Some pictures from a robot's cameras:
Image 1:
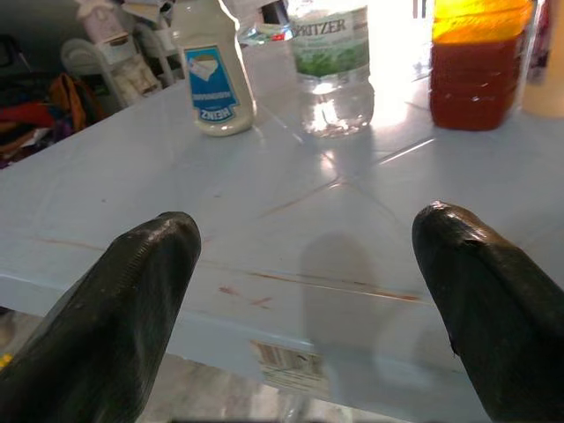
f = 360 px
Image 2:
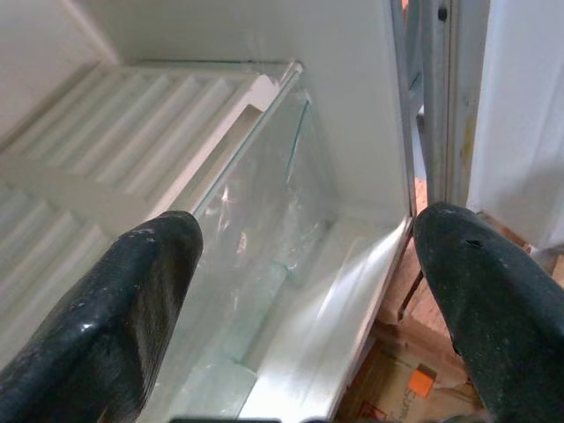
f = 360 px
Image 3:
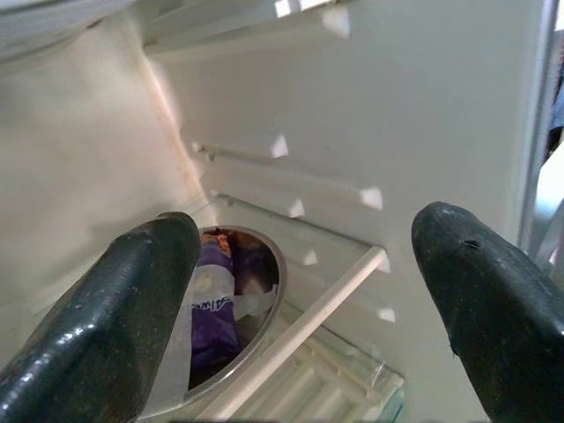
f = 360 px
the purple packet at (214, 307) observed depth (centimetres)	23.7
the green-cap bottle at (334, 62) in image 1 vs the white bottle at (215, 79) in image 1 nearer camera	green-cap bottle
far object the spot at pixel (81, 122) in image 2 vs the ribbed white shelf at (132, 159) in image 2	spot at pixel (81, 122) in image 2
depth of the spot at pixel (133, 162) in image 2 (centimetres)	26.2
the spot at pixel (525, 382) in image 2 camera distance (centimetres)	6.2
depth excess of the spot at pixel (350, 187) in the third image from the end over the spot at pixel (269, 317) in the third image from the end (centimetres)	7.4
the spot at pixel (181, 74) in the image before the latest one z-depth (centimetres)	30.8
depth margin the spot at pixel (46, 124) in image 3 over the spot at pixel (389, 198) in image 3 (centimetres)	10.4
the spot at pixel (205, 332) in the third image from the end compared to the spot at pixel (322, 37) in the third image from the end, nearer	spot at pixel (205, 332) in the third image from the end
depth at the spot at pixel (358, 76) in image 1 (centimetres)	28.5
